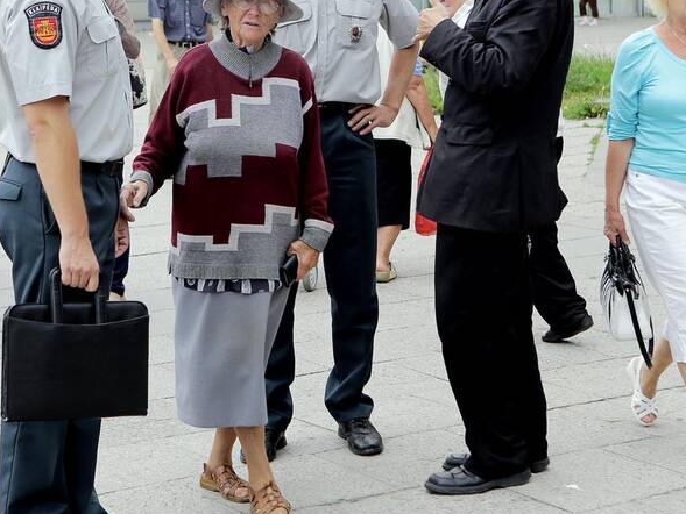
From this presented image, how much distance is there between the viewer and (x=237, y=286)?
15.2 ft

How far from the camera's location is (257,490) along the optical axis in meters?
4.70

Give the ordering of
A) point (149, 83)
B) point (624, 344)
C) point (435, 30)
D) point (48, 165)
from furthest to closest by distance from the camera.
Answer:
point (149, 83), point (624, 344), point (435, 30), point (48, 165)

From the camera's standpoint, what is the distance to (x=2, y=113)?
4.17 meters

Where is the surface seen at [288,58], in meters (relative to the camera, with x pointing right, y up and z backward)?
(-0.17, 0.63, -4.71)

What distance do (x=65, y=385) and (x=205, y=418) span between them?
2.30 ft

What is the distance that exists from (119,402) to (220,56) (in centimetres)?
117

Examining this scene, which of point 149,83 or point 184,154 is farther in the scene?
point 149,83

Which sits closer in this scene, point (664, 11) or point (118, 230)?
point (118, 230)

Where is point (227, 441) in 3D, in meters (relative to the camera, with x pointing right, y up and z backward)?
(-0.38, -0.61, -4.91)

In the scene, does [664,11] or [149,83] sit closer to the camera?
[664,11]

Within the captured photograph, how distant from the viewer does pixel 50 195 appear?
3976mm

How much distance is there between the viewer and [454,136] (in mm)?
4903

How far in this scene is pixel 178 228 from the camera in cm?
465

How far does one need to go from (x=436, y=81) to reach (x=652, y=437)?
508 inches

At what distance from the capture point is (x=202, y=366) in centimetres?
464

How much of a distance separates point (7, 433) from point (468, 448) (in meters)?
1.71

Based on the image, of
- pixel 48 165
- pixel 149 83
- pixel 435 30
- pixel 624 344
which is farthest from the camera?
pixel 149 83

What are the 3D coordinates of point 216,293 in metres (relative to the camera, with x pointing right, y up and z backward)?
(-0.40, -0.12, -4.62)

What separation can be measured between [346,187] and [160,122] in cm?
99

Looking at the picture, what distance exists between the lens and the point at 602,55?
2093 cm

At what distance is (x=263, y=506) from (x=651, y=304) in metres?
3.68

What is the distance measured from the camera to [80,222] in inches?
158
